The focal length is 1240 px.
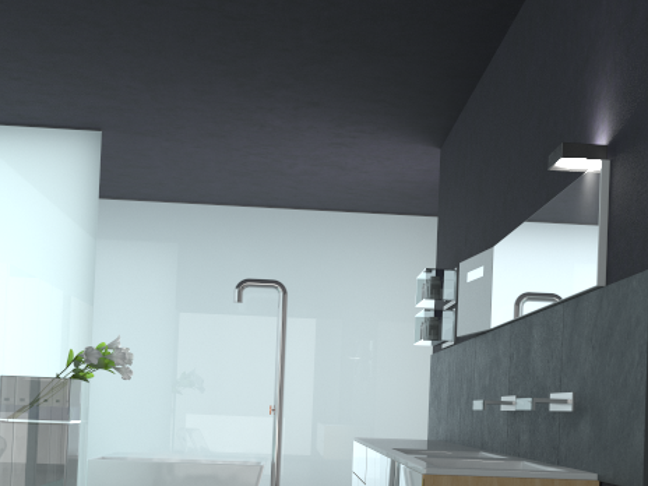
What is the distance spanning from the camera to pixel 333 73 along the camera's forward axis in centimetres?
933

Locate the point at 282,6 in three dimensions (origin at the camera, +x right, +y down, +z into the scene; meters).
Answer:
(-0.25, -1.45, 7.90)

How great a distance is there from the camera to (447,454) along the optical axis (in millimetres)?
7549

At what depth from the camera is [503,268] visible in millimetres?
7502

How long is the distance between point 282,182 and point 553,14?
24.3ft

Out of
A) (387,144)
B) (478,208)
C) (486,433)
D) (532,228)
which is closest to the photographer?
(532,228)

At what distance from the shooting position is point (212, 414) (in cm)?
1512

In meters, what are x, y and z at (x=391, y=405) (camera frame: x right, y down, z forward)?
(0.83, 2.01, 15.19)

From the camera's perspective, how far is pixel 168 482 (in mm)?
13829

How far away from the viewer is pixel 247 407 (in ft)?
49.7

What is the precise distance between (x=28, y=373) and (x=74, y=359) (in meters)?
1.07

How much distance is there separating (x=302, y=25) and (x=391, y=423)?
25.8 ft

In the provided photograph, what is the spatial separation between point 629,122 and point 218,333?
35.2 ft

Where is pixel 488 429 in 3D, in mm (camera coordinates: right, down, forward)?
(1053, 1193, 7840)

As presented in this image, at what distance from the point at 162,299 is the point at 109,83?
18.5 ft

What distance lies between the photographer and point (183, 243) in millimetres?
15382

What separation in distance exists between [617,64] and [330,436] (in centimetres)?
1049

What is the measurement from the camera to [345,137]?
450 inches

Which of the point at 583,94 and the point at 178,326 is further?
the point at 178,326

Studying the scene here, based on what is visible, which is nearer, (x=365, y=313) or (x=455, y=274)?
(x=455, y=274)

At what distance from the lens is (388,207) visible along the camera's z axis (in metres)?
15.1

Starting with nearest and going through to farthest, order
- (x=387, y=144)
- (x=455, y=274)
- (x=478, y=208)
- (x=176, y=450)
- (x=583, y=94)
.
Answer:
(x=583, y=94) < (x=478, y=208) < (x=455, y=274) < (x=387, y=144) < (x=176, y=450)

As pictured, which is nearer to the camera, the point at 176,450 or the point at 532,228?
the point at 532,228
